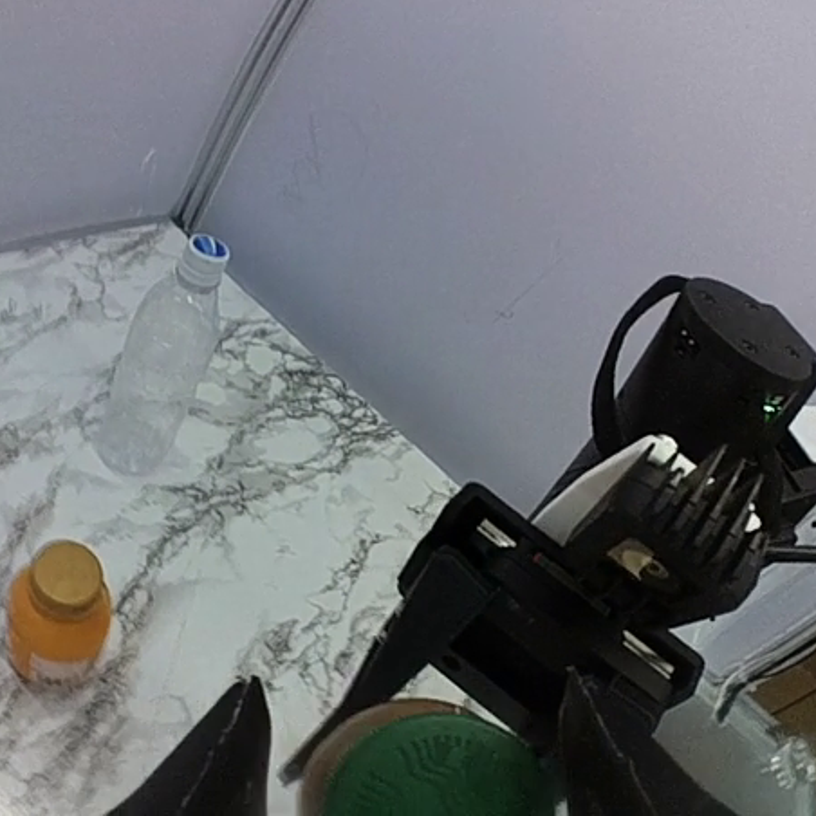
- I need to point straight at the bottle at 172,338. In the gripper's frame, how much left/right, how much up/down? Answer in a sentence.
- The alignment correction needed for the bottle at 172,338 in the gripper frame is 163 millimeters to the left and 41 millimeters down.
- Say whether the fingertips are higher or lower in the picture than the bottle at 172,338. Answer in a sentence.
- In the picture, the fingertips appear lower than the bottle at 172,338.
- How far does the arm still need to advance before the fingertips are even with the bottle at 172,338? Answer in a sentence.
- The bottle at 172,338 lies ahead of the gripper tips, along the gripper axis, by 310 millimeters.
